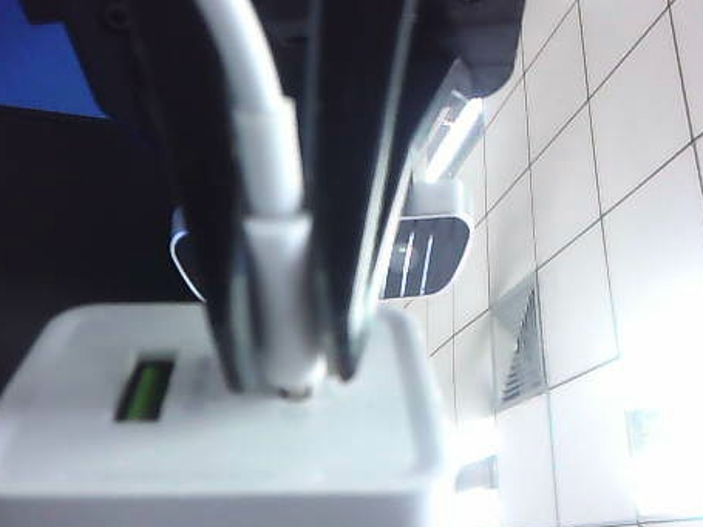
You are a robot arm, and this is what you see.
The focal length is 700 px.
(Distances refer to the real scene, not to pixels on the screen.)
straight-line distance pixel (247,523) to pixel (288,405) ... 1.4 centimetres
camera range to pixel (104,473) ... 7.6 centimetres
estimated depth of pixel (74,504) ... 7.4 centimetres
